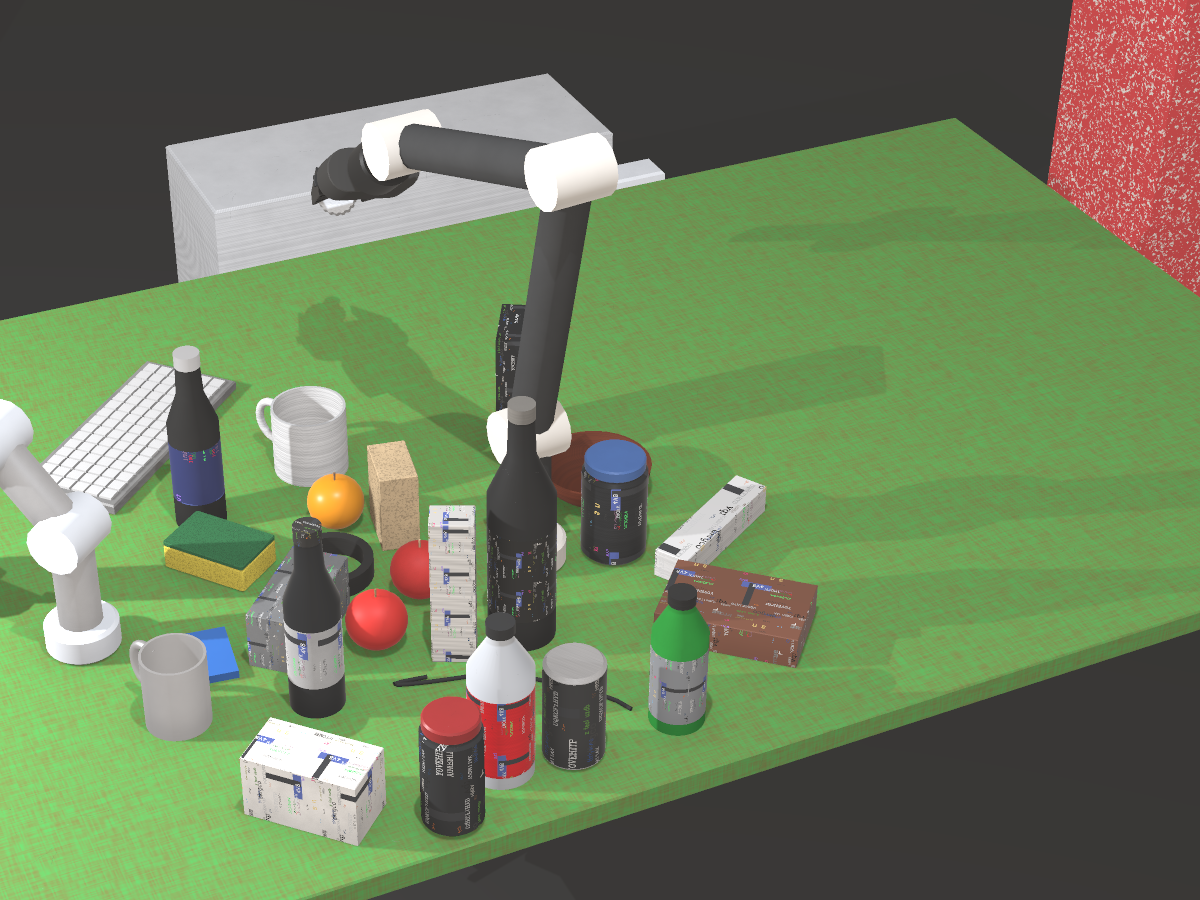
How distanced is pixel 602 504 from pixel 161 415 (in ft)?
2.038

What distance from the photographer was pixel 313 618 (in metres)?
2.400

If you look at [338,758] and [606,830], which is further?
[606,830]

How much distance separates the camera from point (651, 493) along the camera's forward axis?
2.830 meters

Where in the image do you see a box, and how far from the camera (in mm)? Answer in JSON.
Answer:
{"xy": [712, 526], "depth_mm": 2712}

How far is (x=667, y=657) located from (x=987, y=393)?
812mm

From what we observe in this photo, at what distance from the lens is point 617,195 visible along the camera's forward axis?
11.369 ft

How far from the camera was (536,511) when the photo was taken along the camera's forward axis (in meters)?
2.473

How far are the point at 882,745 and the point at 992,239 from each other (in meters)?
0.852

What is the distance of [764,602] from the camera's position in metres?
2.591

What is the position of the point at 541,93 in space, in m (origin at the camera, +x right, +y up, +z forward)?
(-0.105, 0.640, 4.192)

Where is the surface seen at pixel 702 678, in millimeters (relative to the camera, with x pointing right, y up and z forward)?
(107, -238, 2434)

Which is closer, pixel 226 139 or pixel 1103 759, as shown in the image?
pixel 1103 759

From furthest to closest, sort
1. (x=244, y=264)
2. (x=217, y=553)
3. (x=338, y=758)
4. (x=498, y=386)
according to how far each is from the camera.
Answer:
1. (x=244, y=264)
2. (x=498, y=386)
3. (x=217, y=553)
4. (x=338, y=758)

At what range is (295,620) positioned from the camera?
2.405m

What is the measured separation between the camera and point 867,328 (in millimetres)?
3161

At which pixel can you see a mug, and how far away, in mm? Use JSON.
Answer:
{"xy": [173, 685], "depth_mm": 2399}

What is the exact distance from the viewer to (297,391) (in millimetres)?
2850

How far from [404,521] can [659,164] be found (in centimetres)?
278.5
